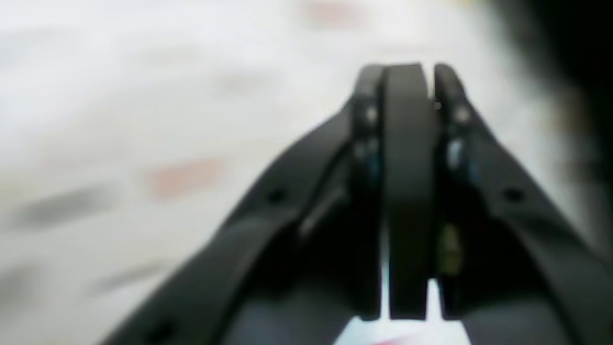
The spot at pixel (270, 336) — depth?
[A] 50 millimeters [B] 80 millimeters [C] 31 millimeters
B
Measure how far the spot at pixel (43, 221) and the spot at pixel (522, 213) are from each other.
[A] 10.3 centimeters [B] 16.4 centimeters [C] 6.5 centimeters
A
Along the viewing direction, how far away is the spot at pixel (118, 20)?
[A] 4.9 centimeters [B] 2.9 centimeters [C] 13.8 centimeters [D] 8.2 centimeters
C
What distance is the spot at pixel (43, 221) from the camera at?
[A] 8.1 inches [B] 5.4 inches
B
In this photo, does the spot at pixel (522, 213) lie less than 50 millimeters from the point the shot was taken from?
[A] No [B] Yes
A
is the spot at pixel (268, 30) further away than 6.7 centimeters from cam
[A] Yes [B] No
A
